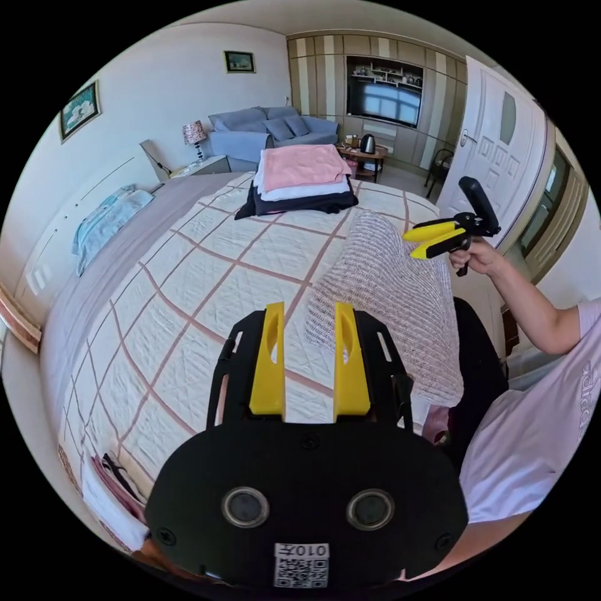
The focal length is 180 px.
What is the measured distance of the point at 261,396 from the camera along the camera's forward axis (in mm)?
66

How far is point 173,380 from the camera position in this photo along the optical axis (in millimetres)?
293

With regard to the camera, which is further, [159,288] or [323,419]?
[159,288]

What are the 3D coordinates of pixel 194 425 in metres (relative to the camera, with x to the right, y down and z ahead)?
(-0.206, 0.224, 0.249)

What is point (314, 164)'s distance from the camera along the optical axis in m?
0.487

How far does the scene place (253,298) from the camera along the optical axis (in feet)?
1.272

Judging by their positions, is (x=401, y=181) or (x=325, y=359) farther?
(x=401, y=181)

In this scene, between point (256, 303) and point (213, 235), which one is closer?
point (256, 303)

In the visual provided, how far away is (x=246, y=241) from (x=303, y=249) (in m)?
0.181

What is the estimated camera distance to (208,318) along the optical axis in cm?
36.6

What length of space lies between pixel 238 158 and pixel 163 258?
176.1cm

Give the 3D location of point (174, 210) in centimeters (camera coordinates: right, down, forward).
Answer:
(-69.5, -51.5, 70.8)

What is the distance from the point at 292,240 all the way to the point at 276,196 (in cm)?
18.9

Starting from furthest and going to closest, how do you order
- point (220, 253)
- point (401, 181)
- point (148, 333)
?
1. point (401, 181)
2. point (220, 253)
3. point (148, 333)

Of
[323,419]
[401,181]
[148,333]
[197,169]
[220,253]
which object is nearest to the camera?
[323,419]

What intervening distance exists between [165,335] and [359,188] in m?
0.874

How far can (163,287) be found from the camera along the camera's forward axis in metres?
0.428

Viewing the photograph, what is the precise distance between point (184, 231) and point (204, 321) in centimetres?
46.5

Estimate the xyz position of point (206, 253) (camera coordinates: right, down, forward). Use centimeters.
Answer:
(-30.2, -16.3, 48.3)

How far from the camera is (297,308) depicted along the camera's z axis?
36.8 centimetres

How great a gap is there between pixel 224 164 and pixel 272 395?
7.829 ft

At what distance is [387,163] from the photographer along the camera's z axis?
7.931 feet

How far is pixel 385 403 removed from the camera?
0.061 metres
